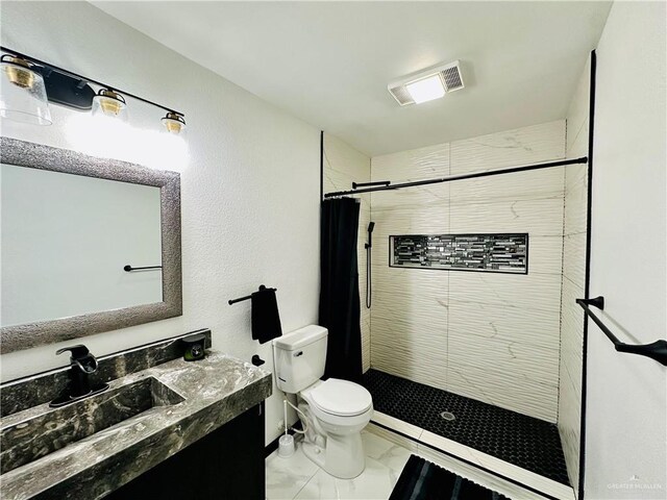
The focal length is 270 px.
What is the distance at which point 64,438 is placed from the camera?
3.14 ft

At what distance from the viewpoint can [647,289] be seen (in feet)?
2.36

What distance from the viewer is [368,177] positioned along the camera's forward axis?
9.73ft

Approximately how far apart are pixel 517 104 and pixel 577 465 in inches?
85.3

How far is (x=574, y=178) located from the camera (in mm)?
1714

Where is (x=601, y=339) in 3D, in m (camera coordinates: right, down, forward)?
(1.09, 0.36, 1.10)

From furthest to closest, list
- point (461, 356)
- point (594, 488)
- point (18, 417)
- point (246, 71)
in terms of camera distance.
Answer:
point (461, 356) > point (246, 71) > point (594, 488) > point (18, 417)

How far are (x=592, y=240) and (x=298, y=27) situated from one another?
169 centimetres

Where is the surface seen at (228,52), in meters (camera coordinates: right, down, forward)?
(-0.53, -1.01, 1.38)

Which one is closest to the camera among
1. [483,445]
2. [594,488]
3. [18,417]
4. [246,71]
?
[18,417]

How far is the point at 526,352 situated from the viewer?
2.20 m

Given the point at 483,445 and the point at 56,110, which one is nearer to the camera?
the point at 56,110

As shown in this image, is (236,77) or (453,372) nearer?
(236,77)

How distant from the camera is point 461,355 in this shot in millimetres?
2471

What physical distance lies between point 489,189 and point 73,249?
8.96 feet

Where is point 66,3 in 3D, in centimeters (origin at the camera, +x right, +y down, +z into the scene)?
(-103, -95, 105)

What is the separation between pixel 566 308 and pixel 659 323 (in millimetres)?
1482

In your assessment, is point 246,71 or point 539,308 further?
point 539,308

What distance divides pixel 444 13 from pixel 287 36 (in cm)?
70

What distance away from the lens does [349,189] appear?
2691 mm

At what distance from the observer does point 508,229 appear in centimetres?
226

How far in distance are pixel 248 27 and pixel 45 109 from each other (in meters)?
0.85

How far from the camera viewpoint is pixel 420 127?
2221 millimetres
